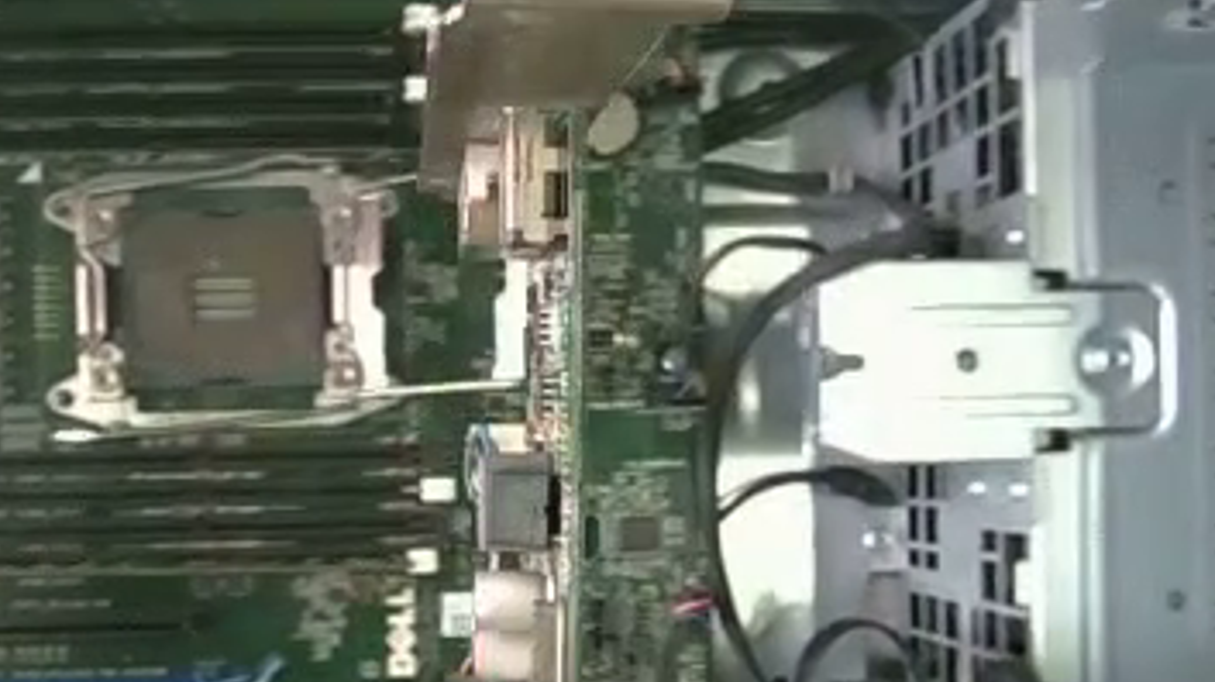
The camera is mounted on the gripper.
Width-wise, the CPU socket comes in at 3.4 in.
Relative to the camera, the CPU socket sits at a depth of 15.7 in.
